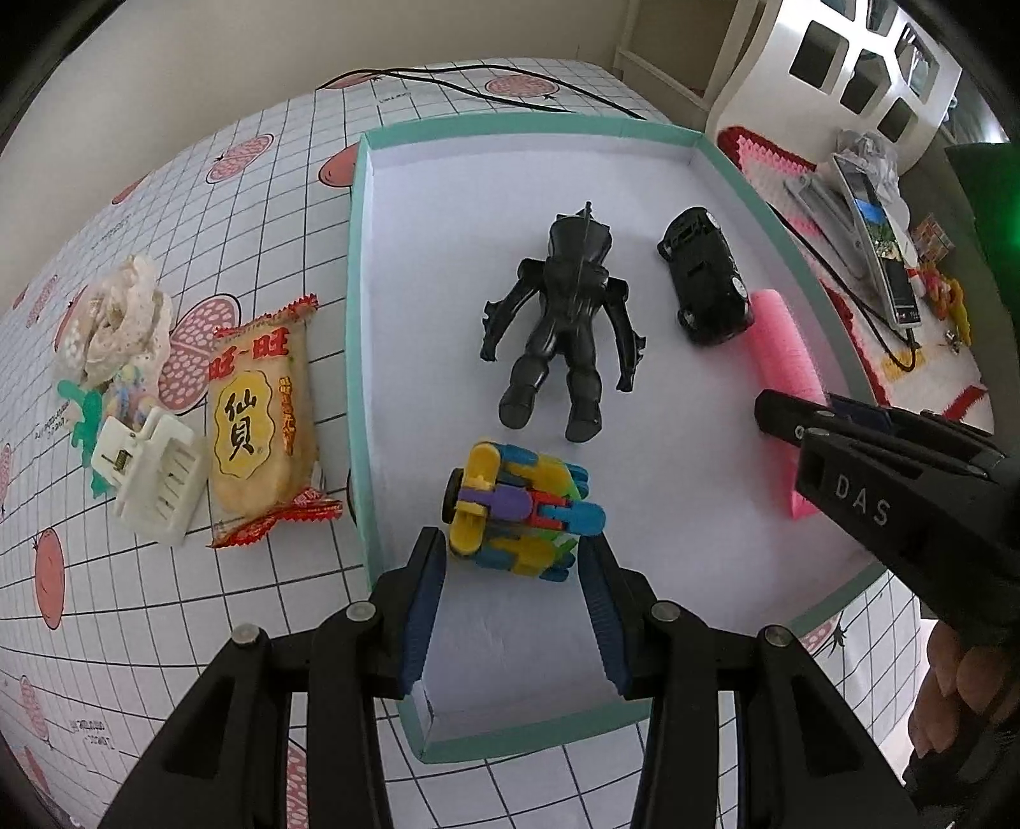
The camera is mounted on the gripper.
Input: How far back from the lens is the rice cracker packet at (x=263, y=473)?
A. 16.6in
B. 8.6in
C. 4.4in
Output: C.
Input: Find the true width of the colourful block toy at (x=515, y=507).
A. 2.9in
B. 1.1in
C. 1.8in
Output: C.
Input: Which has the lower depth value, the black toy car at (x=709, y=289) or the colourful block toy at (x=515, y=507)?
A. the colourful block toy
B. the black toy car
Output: A.
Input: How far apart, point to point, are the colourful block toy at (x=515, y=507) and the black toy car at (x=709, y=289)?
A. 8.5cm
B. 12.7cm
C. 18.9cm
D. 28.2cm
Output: B.
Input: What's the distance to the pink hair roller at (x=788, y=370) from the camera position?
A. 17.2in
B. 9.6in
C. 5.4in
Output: C.
